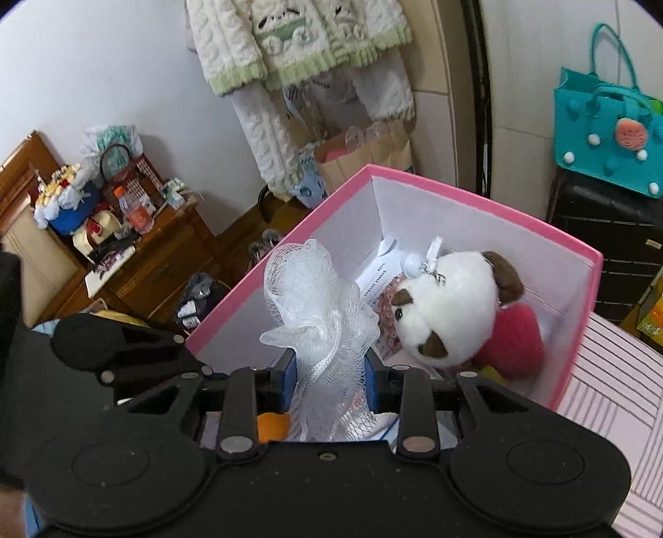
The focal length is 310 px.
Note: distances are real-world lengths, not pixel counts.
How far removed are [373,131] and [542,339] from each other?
874 millimetres

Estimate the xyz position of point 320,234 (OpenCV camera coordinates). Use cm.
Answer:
(-0.5, -4.3, 24.7)

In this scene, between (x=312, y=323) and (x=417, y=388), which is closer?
(x=417, y=388)

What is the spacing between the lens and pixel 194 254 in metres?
0.958

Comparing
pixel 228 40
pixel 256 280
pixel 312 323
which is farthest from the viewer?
pixel 228 40

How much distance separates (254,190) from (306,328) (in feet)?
4.687

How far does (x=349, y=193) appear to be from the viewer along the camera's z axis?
24.9cm

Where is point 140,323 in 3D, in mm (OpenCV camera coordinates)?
(-618, 118, 883)

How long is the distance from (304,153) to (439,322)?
1087 mm

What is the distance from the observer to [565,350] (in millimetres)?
140

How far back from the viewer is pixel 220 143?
1.191 m

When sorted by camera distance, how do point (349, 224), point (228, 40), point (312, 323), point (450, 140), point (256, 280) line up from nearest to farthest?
point (312, 323), point (256, 280), point (349, 224), point (228, 40), point (450, 140)

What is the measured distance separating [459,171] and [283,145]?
2.264 ft

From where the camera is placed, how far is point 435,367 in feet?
0.680

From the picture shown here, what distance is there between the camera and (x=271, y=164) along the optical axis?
0.787 metres

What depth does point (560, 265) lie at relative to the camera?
17.3 centimetres

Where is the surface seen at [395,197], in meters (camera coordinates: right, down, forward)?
(0.060, -0.080, 0.260)

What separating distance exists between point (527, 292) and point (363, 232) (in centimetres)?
16.1

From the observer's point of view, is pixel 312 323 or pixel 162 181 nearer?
pixel 312 323

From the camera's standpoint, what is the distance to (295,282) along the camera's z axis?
15.1 centimetres

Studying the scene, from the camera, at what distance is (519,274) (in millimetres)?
212

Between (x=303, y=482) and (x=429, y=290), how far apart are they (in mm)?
171

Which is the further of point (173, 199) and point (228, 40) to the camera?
point (173, 199)
